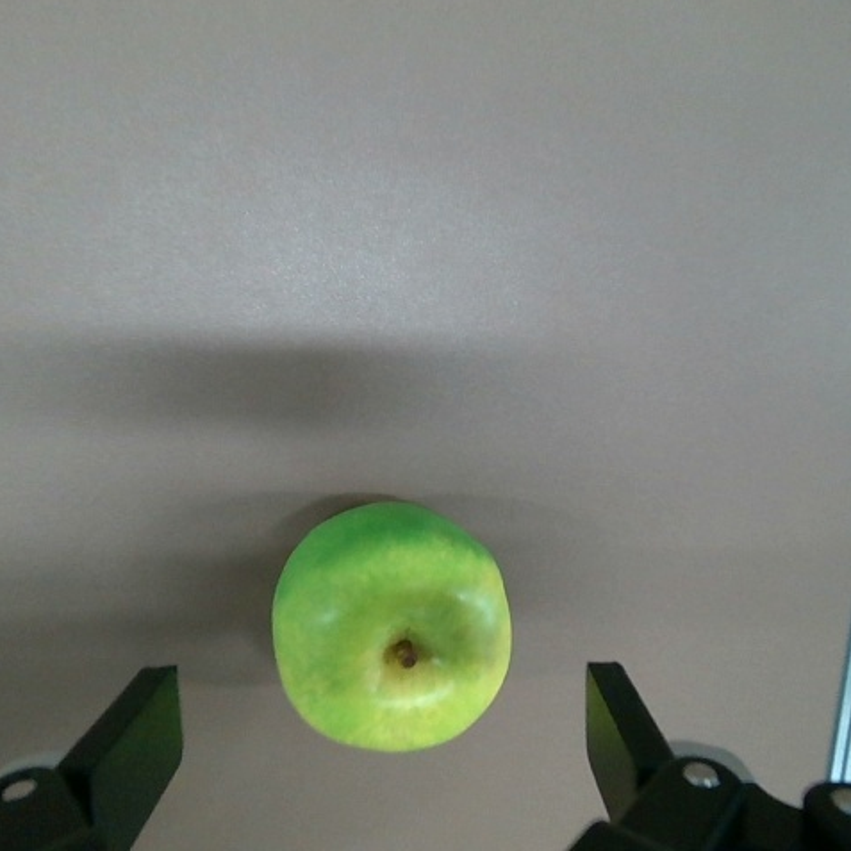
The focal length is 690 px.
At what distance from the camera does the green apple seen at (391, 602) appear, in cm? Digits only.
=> 21.4
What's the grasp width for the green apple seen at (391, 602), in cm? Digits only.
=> 7.7
